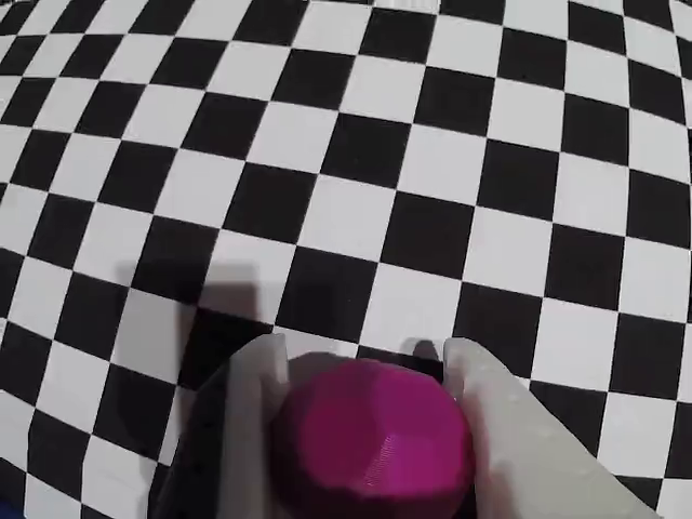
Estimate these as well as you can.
Prompt: does the spot at (199, 321) sit closer to the lens than the spot at (323, 455) does
Format: JSON
Response: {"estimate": false}

Prompt: How far is the spot at (29, 98) from where the picture was taken, in cm? Format: JSON
Response: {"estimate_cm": 16.0}

Prompt: How far does the camera sit from the spot at (95, 57), in cm? Format: JSON
Response: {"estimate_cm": 16.5}

Prompt: Taking depth into account, what's the distance between the spot at (29, 98) and the spot at (320, 84), in cm? Format: JSON
Response: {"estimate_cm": 10.5}

Prompt: Distance from the spot at (95, 57) to the spot at (474, 313), in cm? Format: JSON
Response: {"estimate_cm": 14.5}

Prompt: Depth comparison between the spot at (474, 313) and the spot at (255, 91): which is farther? Format: JSON
Response: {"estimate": "spot at (255, 91)"}

Prompt: If I drew a straight line from the spot at (323, 455) to the spot at (199, 321), how long would it be, in cm? Format: JSON
Response: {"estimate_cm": 6.3}

